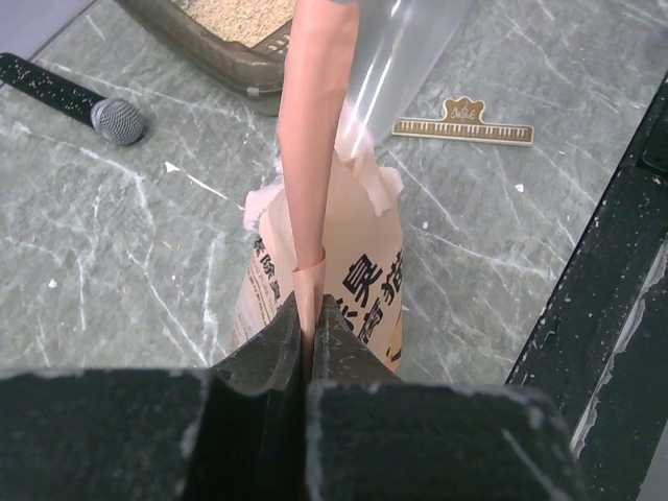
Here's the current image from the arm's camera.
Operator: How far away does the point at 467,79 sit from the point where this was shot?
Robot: 47.6 cm.
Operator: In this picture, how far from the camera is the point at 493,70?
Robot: 47.7 cm.
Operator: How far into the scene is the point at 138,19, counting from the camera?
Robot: 47.7 cm.
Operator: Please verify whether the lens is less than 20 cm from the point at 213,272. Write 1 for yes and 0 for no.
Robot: 0
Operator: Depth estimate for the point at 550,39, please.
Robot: 48.5 cm.
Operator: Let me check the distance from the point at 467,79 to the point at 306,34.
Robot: 44.6 cm.
